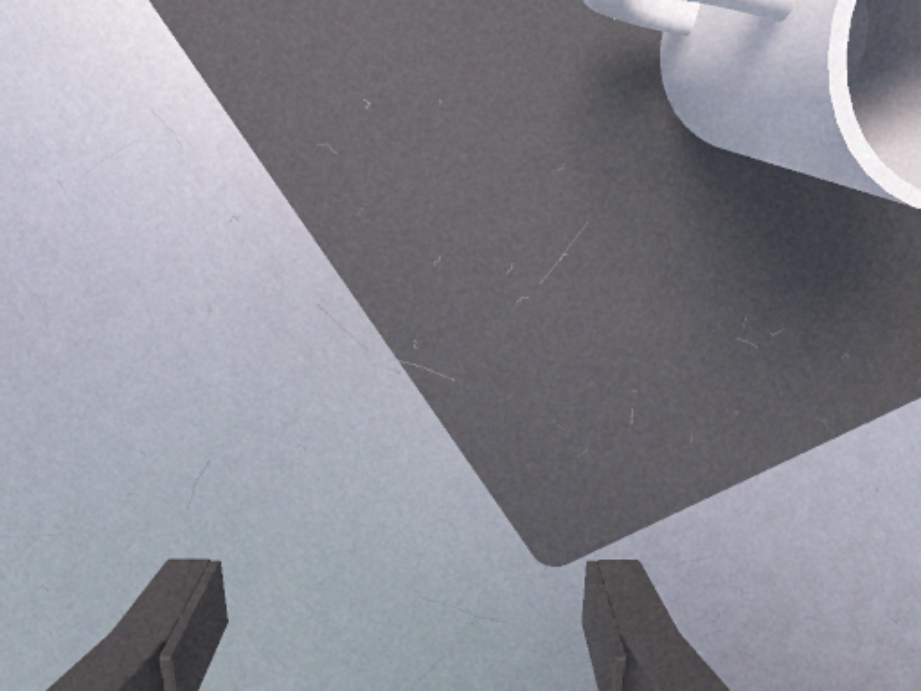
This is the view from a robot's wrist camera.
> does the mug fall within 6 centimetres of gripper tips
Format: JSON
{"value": false}
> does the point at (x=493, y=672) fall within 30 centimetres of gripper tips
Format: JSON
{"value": true}
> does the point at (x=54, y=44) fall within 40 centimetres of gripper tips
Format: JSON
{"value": true}
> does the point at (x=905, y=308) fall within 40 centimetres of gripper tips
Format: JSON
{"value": true}
